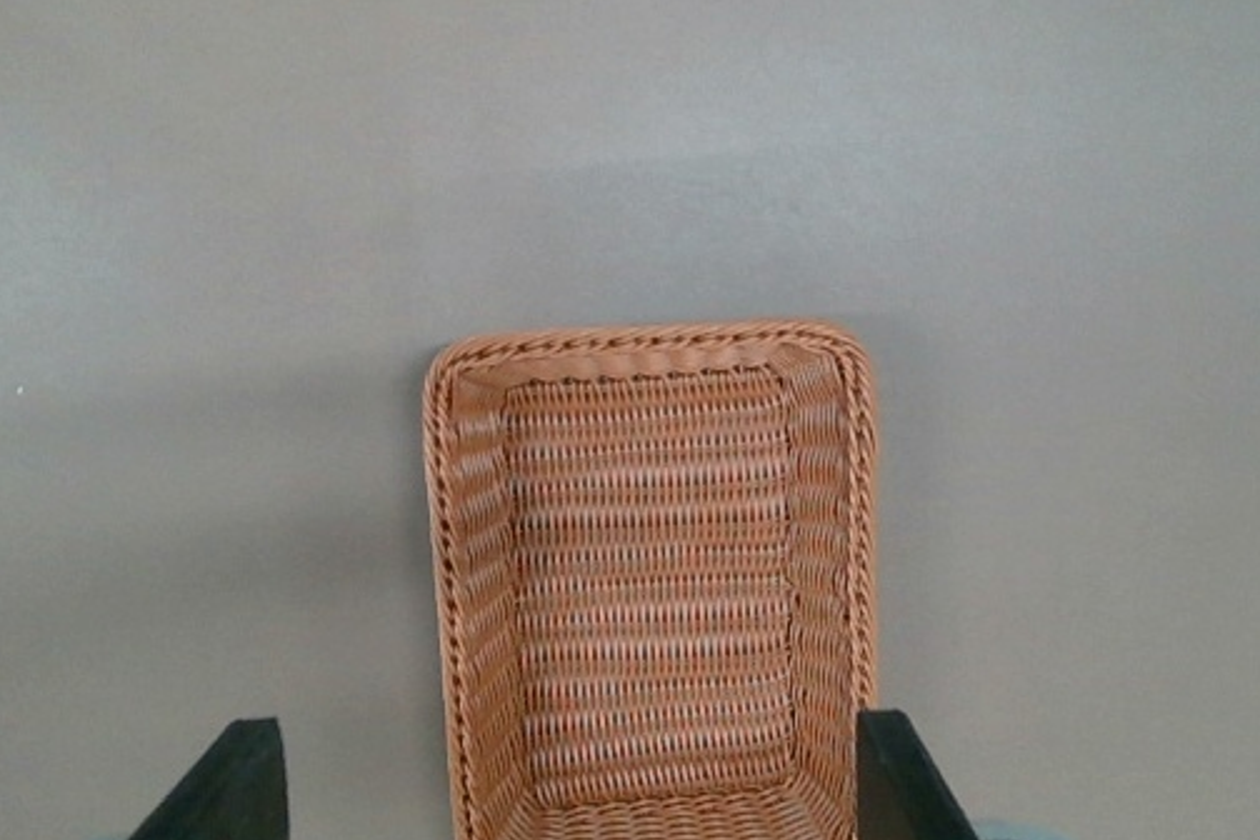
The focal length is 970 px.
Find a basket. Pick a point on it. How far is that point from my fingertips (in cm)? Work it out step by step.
Where the fingertips would meet: pixel (572, 731), depth: about 16.4 cm
Basket: pixel (656, 493), depth: about 58.1 cm
Ahead = object depth - fingertip depth = 58.1 - 16.4 = 41.7 cm
Right of the fingertips: about 2.3 cm
Down from the fingertips: about 0.9 cm
Distance = sqrt(ahead^2 + right^2 + down^2) = sqrt(41.7^2 + 2.3^2 + 0.9^2) = 41.8 cm
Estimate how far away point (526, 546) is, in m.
0.58
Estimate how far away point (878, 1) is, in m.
0.56
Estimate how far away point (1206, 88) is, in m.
0.56
